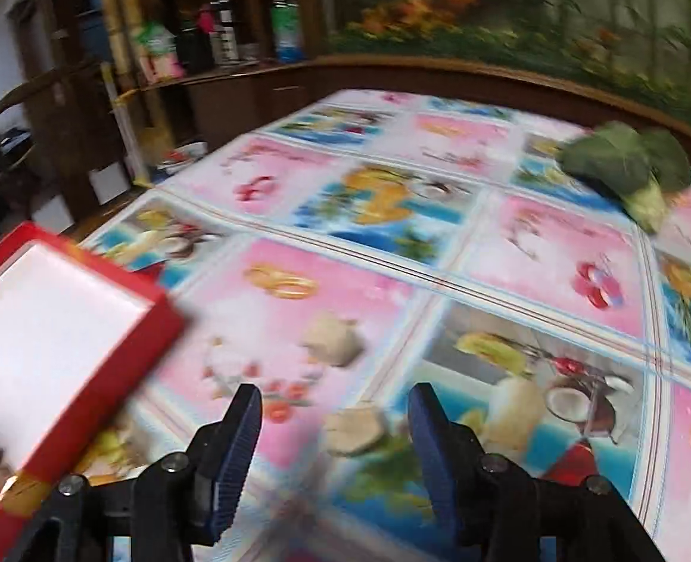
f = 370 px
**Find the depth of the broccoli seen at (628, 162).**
~9.5 inches.

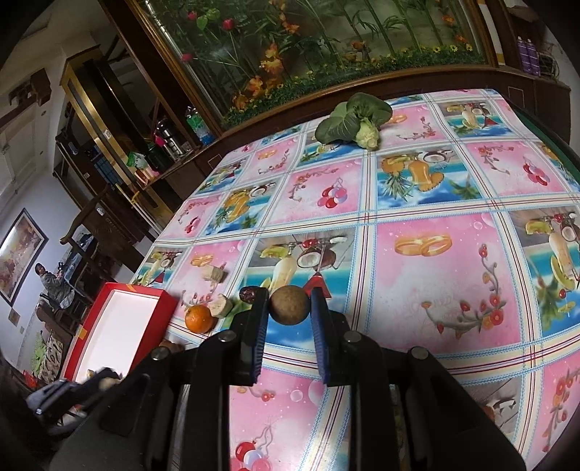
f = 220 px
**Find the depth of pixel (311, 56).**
~35.4 inches.

